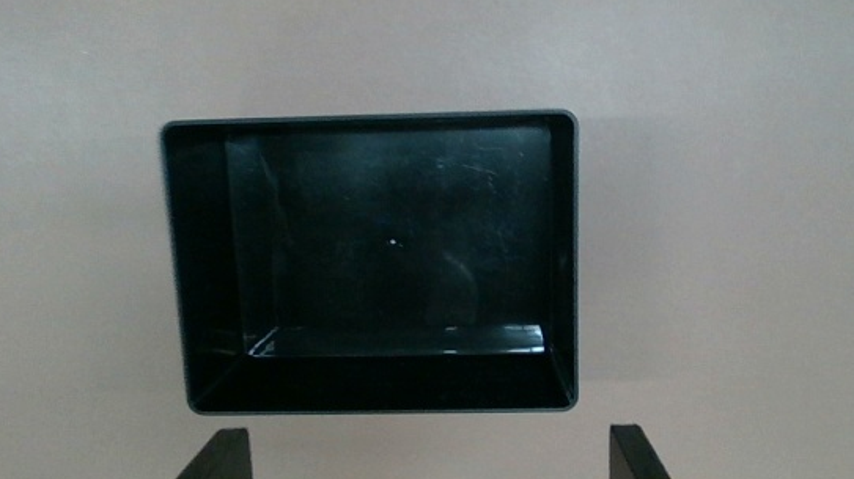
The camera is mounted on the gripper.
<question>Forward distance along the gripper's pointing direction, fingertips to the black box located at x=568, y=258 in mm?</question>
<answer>332</answer>
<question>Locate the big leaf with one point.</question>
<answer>Not in this picture</answer>
